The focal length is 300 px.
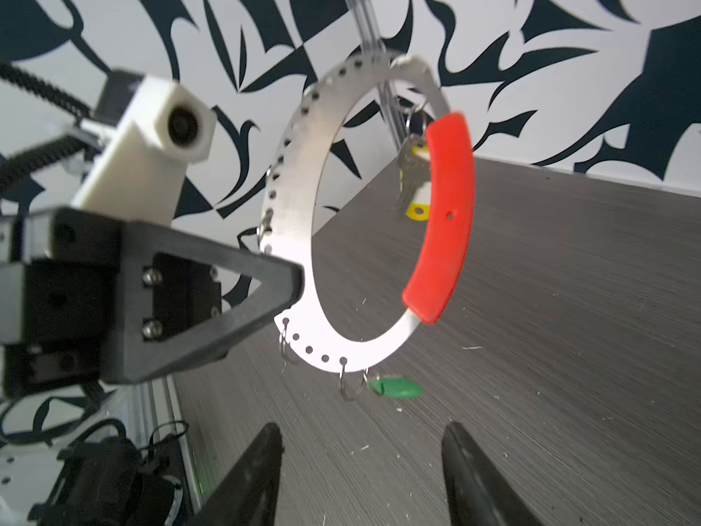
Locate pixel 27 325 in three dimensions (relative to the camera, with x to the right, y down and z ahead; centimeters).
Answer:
(-11.3, 2.0, 11.1)

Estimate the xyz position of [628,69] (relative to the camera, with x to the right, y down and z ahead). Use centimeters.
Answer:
(36.6, -23.8, 38.2)

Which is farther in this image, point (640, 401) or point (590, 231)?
point (590, 231)

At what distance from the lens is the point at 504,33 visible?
0.470m

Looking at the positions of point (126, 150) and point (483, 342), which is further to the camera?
point (483, 342)

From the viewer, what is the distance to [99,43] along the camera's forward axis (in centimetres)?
45.6

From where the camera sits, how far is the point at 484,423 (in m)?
0.322

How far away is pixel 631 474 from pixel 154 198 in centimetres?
41.4

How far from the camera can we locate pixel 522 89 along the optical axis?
1.645ft

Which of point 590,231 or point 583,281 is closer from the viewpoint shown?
point 583,281

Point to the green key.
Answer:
[395,388]

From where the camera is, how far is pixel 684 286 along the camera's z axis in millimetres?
320

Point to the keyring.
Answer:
(296, 201)

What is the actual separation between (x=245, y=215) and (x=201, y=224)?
8.8 centimetres

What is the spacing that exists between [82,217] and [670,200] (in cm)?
60.0

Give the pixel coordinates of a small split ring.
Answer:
[348, 386]

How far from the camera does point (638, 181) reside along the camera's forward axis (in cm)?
44.6

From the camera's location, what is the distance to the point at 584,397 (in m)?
0.298

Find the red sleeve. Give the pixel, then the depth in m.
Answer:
(446, 215), 0.121 m

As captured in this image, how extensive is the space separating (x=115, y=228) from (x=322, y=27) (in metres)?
0.652

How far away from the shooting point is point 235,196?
2.107 ft
